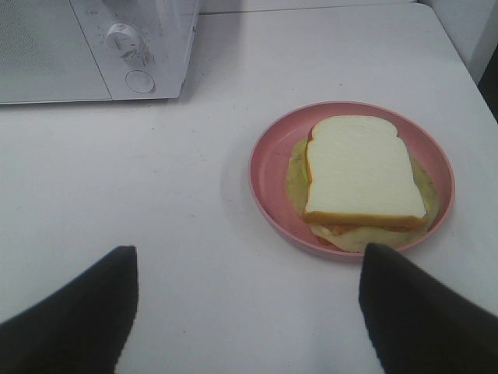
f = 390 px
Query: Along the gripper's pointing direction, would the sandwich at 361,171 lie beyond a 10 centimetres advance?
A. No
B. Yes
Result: B
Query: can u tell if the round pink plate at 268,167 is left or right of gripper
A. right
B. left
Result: A
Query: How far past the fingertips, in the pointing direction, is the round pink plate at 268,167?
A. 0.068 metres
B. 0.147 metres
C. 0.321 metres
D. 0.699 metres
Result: C
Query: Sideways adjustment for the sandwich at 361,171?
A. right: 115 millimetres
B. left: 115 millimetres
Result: A
